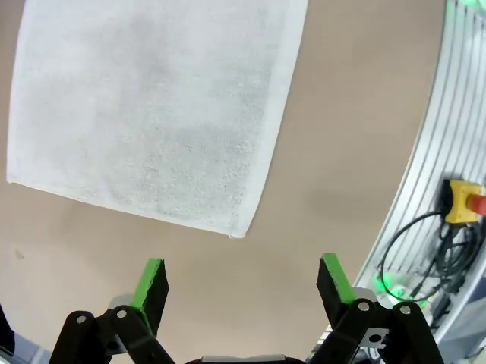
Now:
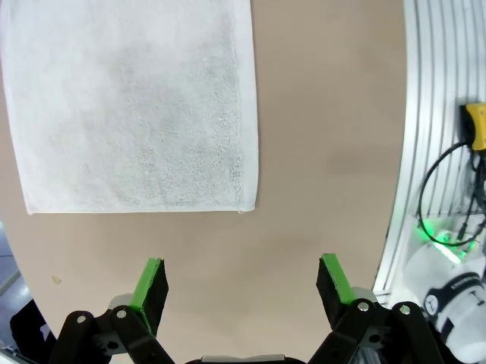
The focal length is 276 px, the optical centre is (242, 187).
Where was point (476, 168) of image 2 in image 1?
[443, 237]
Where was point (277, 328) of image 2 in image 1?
[232, 348]
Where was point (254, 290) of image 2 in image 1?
[220, 310]
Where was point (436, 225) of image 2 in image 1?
[393, 279]
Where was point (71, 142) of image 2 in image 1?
[75, 122]
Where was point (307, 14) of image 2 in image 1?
[347, 71]
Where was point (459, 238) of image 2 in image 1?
[412, 295]
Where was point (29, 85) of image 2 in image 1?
[46, 47]
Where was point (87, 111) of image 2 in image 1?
[102, 97]
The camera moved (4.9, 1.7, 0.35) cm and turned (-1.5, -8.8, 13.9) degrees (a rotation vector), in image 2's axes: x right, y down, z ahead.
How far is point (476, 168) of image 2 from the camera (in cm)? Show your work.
Match in image 1: (443, 237)
Lens distortion: too large to triangulate
Estimated depth ≈ 40.2 cm
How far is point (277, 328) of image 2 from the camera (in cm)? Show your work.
Match in image 1: (232, 348)
Lens distortion: too large to triangulate
Estimated depth ≈ 37.5 cm
